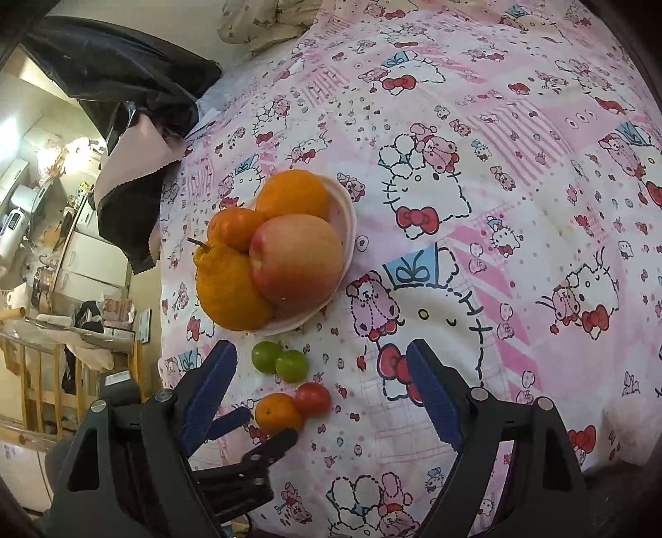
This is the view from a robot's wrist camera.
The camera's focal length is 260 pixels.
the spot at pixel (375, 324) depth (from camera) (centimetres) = 21.7
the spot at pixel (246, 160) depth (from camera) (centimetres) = 42.8
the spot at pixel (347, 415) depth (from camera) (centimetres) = 19.8
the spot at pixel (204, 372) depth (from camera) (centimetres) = 8.6
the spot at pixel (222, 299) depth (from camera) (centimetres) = 21.6
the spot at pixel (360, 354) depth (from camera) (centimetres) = 21.3
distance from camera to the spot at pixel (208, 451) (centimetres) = 26.2
